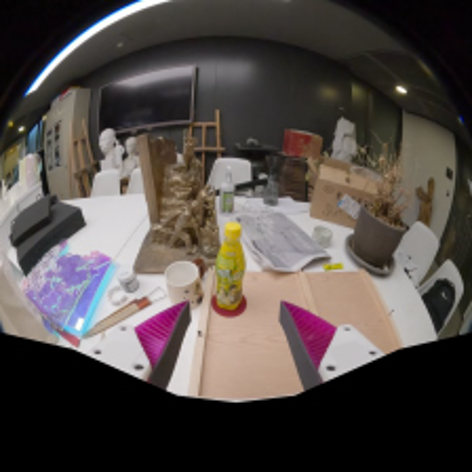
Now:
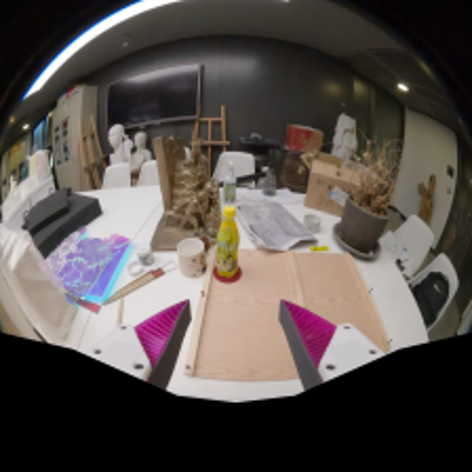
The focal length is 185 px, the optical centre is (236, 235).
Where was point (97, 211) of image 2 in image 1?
[80, 223]
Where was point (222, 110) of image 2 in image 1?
[217, 114]
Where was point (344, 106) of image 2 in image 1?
[342, 110]
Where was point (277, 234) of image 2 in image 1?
[284, 252]
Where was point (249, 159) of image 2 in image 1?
[246, 165]
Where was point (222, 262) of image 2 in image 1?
[223, 292]
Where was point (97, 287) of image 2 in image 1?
[75, 317]
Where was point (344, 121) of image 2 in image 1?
[344, 125]
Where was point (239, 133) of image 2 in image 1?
[234, 139]
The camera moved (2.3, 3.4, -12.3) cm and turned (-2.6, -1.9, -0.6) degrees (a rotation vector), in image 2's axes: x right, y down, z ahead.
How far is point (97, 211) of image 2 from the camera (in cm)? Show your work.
Same point in image 1: (80, 223)
Lens distortion: too large to triangulate
Depth ~ 82.3 cm
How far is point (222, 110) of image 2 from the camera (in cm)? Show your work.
Same point in image 1: (217, 114)
Lens distortion: too large to triangulate
Depth ~ 198.4 cm
